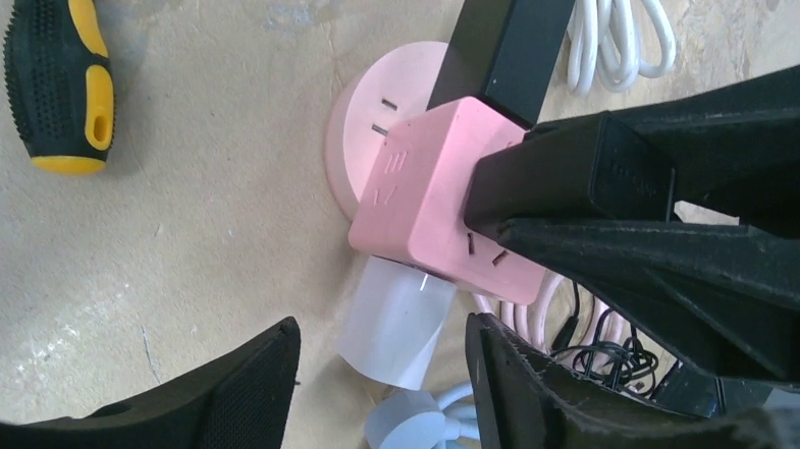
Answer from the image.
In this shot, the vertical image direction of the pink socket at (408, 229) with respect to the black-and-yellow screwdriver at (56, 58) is down.
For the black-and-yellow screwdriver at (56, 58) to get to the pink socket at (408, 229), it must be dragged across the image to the right.
